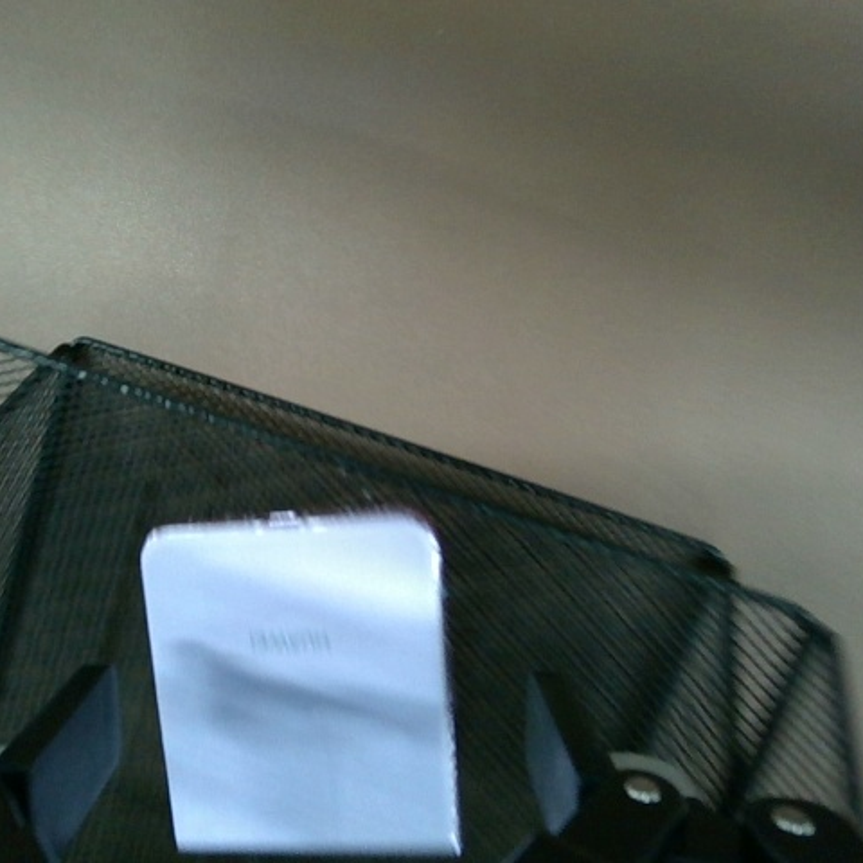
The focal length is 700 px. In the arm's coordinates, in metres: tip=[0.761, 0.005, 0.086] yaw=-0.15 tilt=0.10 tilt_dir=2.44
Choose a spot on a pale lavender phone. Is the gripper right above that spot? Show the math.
Pale lavender phone: pixel (301, 703)
Spot straight below the gripper: (331, 680)
Error right in the picture ≈ -0.007 m
Error up in the picture ≈ -0.006 m
Picture right, in the arm's axes = (cos(yaw), sin(yaw)) = (cos(-0.15), sin(-0.15)) = (0.989, -0.149)
Picture up, in the arm's axes = (-sin(yaw), cos(yaw)) = (0.149, 0.989)
Move = error right * picture right + error up * picture up = -0.007 * (0.989, -0.149) + (-0.006) * (0.149, 0.989) = (-0.008, -0.005) m
New position = tip + move = (0.761, 0.005) + (-0.008, -0.005) = (0.753, 0.000) m
Distance to move = sqrt((-0.008)^2 + (-0.005)^2) = 0.009 m
Lined up (within 0.02 m)? 0.009 < 0.02, so yes
